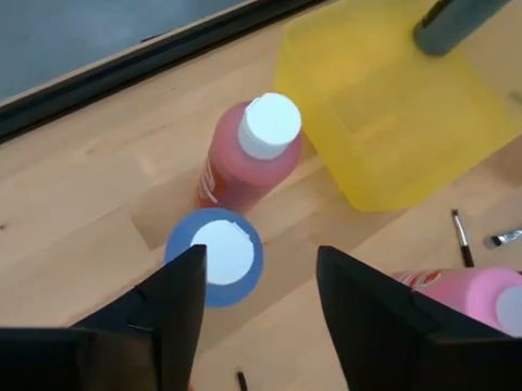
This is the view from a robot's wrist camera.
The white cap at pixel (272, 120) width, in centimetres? Roughly 3.3 cm.
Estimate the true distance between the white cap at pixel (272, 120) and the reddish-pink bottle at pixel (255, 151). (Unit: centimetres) Looks like 1.9 cm.
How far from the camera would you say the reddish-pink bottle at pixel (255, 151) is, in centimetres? About 17.8 cm from the camera.
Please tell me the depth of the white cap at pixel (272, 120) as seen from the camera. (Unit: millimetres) I'd estimate 167 mm.
